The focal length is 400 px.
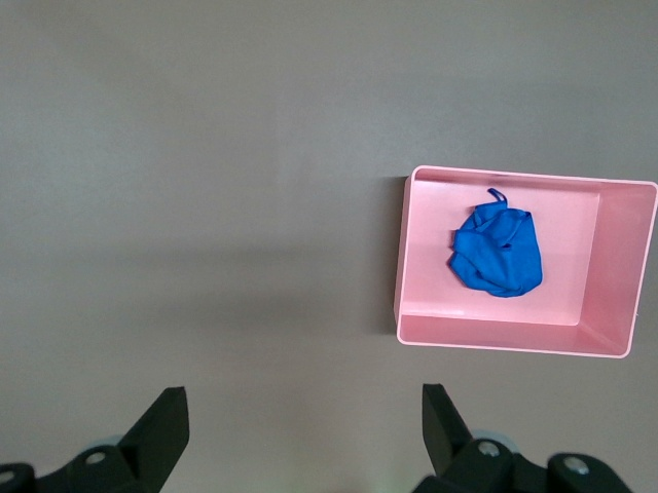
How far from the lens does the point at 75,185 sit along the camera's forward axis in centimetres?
62.0

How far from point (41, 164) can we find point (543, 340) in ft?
2.652

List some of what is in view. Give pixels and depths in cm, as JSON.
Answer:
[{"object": "bin", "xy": [617, 267], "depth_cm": 56.7}, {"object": "cloth", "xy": [498, 252], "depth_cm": 58.0}]

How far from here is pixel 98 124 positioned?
60.6 centimetres

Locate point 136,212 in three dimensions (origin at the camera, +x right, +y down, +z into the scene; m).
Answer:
(-0.308, -0.057, 0.625)

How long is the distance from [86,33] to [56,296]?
414 mm

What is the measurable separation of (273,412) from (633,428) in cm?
60.9

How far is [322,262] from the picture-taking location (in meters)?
0.632

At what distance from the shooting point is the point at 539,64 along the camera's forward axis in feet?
1.906

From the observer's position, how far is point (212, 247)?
632 mm

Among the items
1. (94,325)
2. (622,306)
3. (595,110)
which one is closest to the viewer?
(622,306)

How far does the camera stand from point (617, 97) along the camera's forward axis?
586 mm

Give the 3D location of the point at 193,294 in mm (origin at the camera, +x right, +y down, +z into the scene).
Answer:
(-223, 75, 644)

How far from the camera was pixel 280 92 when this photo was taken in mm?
594

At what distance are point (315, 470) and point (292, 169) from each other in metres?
0.517

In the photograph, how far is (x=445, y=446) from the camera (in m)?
0.118

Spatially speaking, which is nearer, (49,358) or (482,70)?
(482,70)

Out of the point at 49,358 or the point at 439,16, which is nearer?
the point at 439,16
